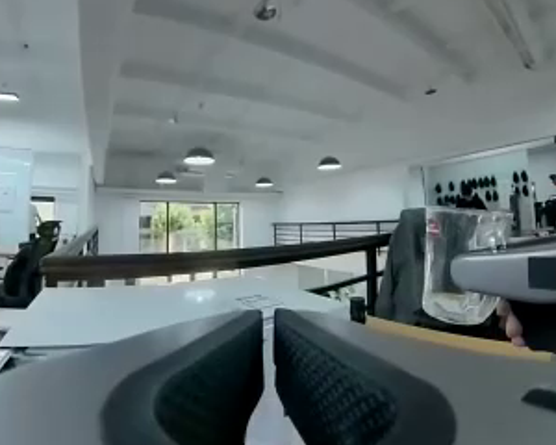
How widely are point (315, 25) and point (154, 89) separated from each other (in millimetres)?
3354

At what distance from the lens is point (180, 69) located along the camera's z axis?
4533 mm

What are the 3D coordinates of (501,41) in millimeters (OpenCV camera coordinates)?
(3976, -2977, 3512)

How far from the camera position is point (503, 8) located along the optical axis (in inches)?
96.08

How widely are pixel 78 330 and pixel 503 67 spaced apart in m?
7.13

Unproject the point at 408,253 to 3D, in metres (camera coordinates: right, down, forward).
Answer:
(0.800, 0.203, 1.662)

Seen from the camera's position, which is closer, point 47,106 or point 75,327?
point 75,327

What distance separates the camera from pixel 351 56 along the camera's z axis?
4.50 m

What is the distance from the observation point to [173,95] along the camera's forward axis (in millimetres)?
5174

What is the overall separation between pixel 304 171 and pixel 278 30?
4.31 meters

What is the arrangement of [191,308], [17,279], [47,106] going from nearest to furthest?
[191,308], [17,279], [47,106]

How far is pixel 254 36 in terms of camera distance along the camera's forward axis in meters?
3.74

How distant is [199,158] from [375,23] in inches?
149.80

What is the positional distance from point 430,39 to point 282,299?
5.10 metres

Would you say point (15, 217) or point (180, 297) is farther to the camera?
point (15, 217)

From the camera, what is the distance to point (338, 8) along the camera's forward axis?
3.24 metres

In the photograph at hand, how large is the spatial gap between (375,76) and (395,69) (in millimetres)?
449

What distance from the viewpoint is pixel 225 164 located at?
7.52 metres

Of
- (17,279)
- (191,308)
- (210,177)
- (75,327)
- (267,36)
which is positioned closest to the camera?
(75,327)

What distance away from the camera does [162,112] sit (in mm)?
5723

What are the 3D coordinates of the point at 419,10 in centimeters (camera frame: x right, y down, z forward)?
(208.9, -295.7, 307.0)

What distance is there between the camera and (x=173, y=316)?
42.2 centimetres
